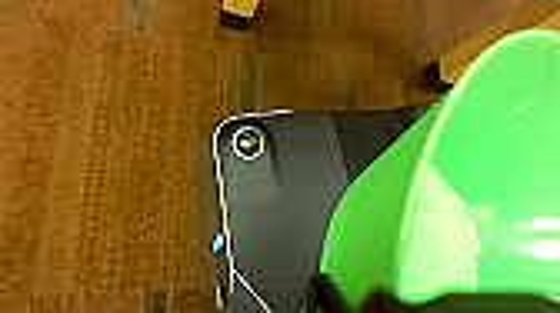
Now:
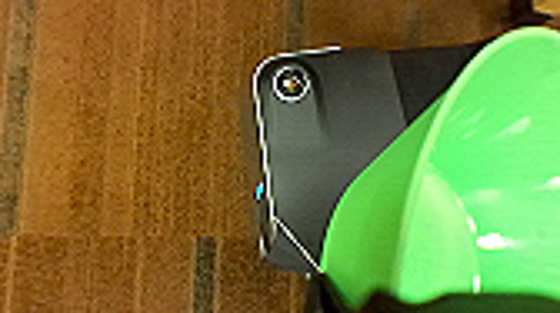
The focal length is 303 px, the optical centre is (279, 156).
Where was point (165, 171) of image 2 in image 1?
[112, 221]
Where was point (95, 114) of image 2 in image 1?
[37, 163]
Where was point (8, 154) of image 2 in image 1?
out of view
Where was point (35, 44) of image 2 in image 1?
out of view
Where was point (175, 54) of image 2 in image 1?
[129, 104]
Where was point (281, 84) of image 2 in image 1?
[240, 144]
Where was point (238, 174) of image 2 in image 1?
[191, 223]
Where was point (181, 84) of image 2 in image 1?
[135, 134]
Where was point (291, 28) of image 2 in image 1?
[244, 83]
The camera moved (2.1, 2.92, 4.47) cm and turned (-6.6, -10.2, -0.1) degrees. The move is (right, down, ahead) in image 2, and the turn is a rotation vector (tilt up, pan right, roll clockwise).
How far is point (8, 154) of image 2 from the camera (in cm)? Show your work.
Same point in image 1: out of view, so can't triangulate
Estimated depth ≈ 65.6 cm
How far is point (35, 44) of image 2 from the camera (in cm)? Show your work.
Same point in image 1: out of view, so can't triangulate
Estimated depth ≈ 68.4 cm
